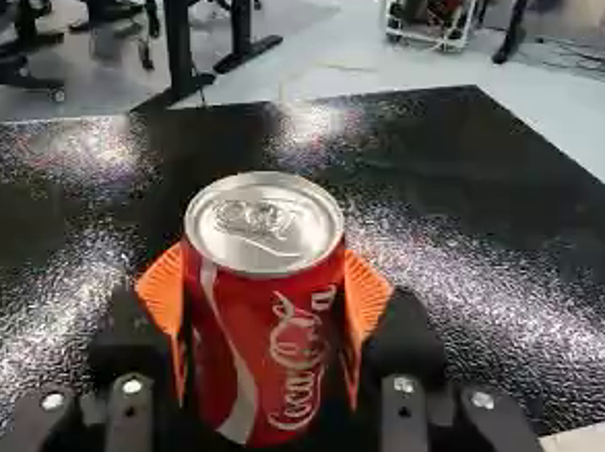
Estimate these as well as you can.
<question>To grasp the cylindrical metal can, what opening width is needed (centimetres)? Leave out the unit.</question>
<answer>4.8</answer>
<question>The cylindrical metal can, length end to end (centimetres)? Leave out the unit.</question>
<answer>10.4</answer>
